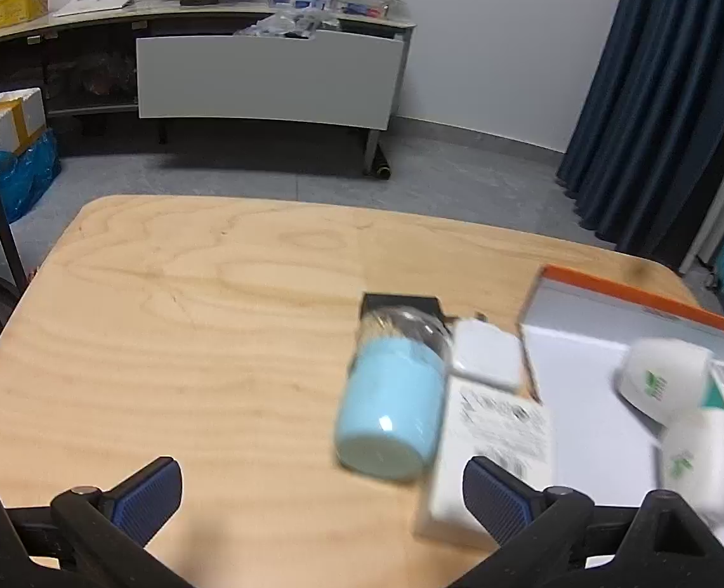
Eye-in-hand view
Which one's nearer, the spot at pixel <140, 562> or the spot at pixel <626, 17>?
The spot at pixel <140, 562>.
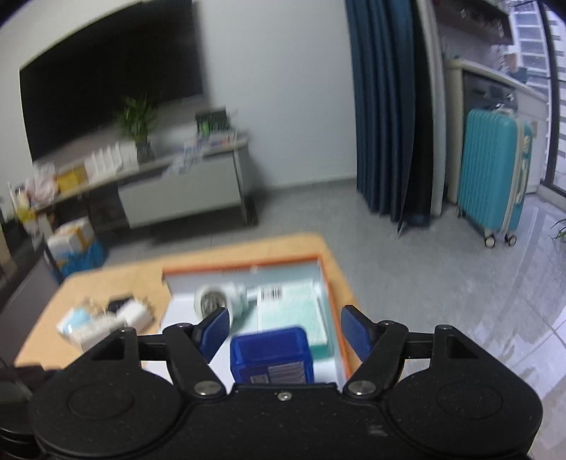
Which one's nearer, the spot at pixel <317, 339> or the spot at pixel <289, 142>?
The spot at pixel <317, 339>.
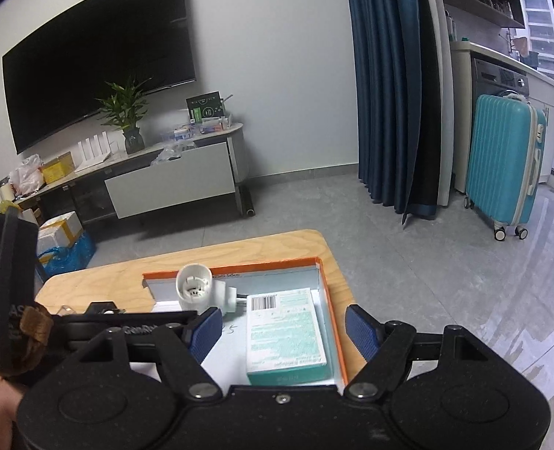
Which one's nearer, the spot at pixel <290, 240> or the spot at pixel <335, 89>?
The spot at pixel <290, 240>.
